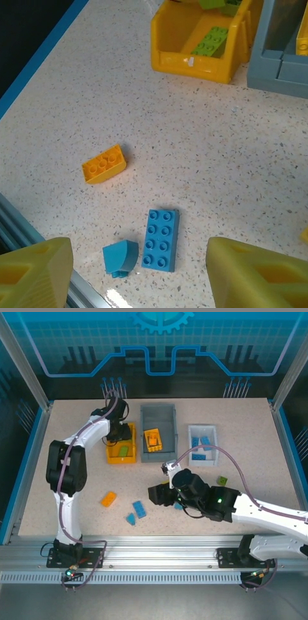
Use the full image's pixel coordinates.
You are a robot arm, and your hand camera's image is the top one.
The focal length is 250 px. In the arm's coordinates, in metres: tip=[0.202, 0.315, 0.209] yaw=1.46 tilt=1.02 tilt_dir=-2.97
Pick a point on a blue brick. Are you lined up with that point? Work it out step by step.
Blue brick: at (159, 240)
Going straight down, the gripper lands at: (220, 276)
Gap right in the image: about -0.056 m
Gap up in the image: about 0.038 m
Image right, in the arm's axes = (cos(yaw), sin(yaw)) = (cos(1.46), sin(1.46)) = (0.111, 0.994)
Image up, in the arm's axes = (-sin(yaw), cos(yaw)) = (-0.994, 0.111)
Move = gap right * image right + gap up * image up = -0.056 * (0.111, 0.994) + 0.038 * (-0.994, 0.111) = (-0.044, -0.051) m
Goal = tip + move = (0.202, 0.315) + (-0.044, -0.051) = (0.158, 0.264) m
Distance to move = sqrt((-0.044)^2 + (-0.051)^2) = 0.067 m
Lined up (within 0.02 m)? 0.067 >= 0.02, so no
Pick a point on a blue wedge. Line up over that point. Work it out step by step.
Blue wedge: at (120, 258)
Going straight down, the gripper lands at: (220, 276)
Gap right in the image: about -0.098 m
Gap up in the image: about 0.020 m
Image right, in the arm's axes = (cos(yaw), sin(yaw)) = (cos(1.46), sin(1.46)) = (0.111, 0.994)
Image up, in the arm's axes = (-sin(yaw), cos(yaw)) = (-0.994, 0.111)
Move = gap right * image right + gap up * image up = -0.098 * (0.111, 0.994) + 0.020 * (-0.994, 0.111) = (-0.031, -0.095) m
Goal = tip + move = (0.202, 0.315) + (-0.031, -0.095) = (0.171, 0.220) m
Distance to move = sqrt((-0.031)^2 + (-0.095)^2) = 0.100 m
Lined up to begin with (within 0.02 m)? 0.100 >= 0.02, so no
